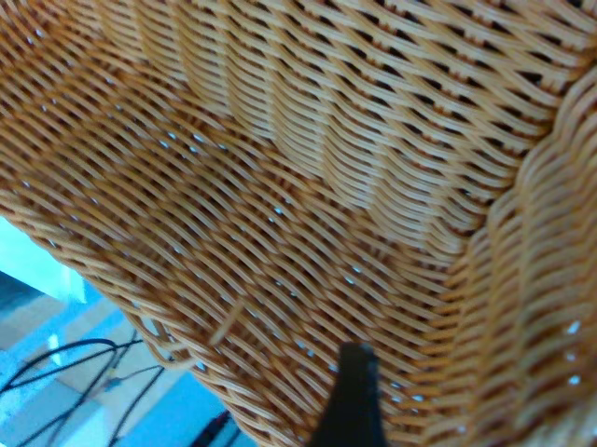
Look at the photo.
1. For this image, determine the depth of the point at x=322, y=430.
9.3 cm.
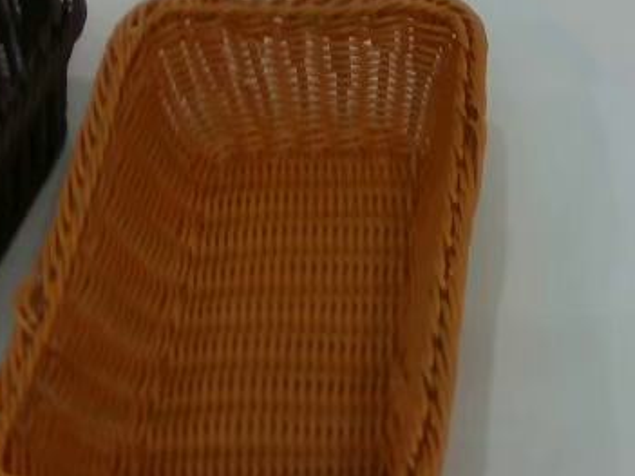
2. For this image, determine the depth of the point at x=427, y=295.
46.9 cm.
